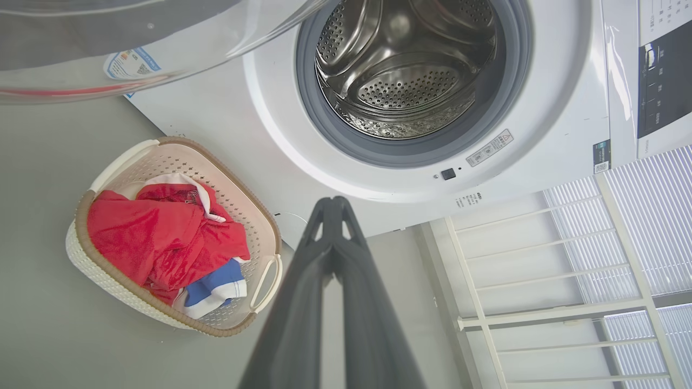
### Am I right that the spot at [472, 316] is closer to the camera than the spot at [600, 290], or not?
Options: Yes | No
No

### If I'm looking through this camera, how far away is the spot at [534, 213]?
Options: 161 cm | 103 cm | 42 cm | 66 cm
161 cm

### Which is nearest the camera out of the spot at [577, 244] and the spot at [106, 149]?
Options: the spot at [577, 244] | the spot at [106, 149]
the spot at [106, 149]

### Need the closer of the spot at [638, 148] and the spot at [496, 307] to the camera.
Options: the spot at [496, 307] | the spot at [638, 148]
the spot at [638, 148]

### Tell me how far it is between the spot at [577, 244] and the spot at [106, 149].
Options: 207 cm | 117 cm | 649 cm | 367 cm
207 cm

